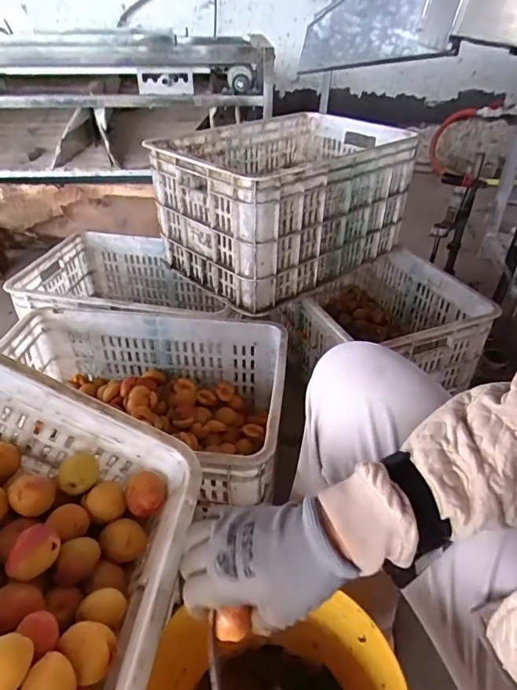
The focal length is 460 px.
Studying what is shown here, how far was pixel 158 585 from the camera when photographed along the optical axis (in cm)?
40.2

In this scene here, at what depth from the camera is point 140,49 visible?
1.676 m

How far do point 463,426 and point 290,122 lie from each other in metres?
1.074

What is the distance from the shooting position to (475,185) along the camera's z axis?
135.1cm

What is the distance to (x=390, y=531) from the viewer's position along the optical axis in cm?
33.7

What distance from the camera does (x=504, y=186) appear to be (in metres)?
1.840

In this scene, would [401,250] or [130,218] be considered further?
[130,218]

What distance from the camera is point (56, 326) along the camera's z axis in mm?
961

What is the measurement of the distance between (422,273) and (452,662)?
923mm

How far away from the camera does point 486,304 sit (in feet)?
3.340

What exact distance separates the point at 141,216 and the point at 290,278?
1.000m

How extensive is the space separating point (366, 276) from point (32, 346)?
3.057 ft

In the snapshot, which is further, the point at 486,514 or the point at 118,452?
the point at 118,452

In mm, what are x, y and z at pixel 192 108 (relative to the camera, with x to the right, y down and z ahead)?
(-249, -887, 1721)

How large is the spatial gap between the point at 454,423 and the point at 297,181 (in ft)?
1.953

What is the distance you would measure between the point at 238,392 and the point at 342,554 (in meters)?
0.685

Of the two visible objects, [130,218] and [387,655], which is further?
[130,218]

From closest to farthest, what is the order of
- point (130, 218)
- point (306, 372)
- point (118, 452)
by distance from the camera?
1. point (118, 452)
2. point (306, 372)
3. point (130, 218)

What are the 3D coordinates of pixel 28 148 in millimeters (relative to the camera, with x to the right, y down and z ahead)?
(-799, -682, 1599)

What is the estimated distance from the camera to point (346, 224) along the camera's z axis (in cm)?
102.7

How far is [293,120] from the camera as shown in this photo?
3.991ft

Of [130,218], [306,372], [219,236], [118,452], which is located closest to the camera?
[118,452]

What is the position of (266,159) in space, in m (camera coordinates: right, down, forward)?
(0.022, -0.493, 1.219)
